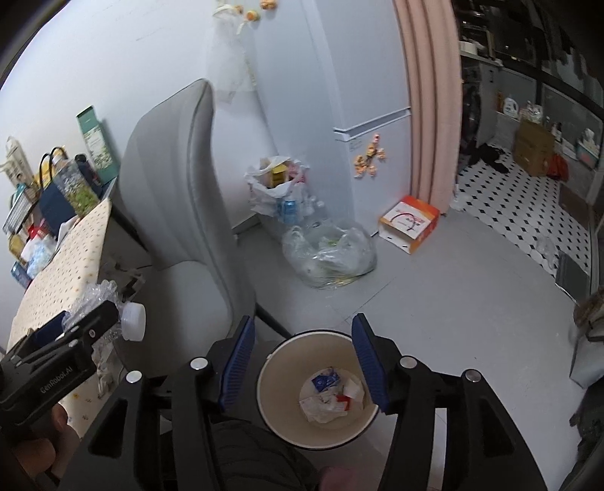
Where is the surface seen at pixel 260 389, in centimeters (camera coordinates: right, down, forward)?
(-8.2, 25.8, 40.2)

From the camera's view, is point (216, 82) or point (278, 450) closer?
point (278, 450)

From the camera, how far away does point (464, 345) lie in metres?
0.68

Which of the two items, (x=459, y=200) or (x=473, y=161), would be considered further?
(x=473, y=161)

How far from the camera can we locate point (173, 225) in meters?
0.58

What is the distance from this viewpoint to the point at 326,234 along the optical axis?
0.96 m

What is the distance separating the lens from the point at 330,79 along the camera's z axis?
553mm

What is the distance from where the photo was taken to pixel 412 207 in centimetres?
105.5

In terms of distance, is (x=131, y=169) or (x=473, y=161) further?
(x=473, y=161)

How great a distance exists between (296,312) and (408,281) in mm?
500

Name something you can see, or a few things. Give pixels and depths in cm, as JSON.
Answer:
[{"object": "orange box", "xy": [410, 223], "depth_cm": 99.7}, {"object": "fridge", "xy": [340, 94], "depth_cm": 58.4}, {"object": "red wrapper", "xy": [342, 399], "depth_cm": 53.2}, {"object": "round cream trash bin", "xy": [272, 359], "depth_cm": 44.3}]

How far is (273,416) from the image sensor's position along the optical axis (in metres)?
0.39

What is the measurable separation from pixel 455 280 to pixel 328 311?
58.8 cm

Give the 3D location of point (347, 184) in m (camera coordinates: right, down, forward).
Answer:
(0.176, -0.289, 0.858)

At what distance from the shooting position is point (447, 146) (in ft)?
2.54

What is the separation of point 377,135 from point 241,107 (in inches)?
25.95

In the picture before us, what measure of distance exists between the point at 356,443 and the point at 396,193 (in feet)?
3.58

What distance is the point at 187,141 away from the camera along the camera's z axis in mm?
288
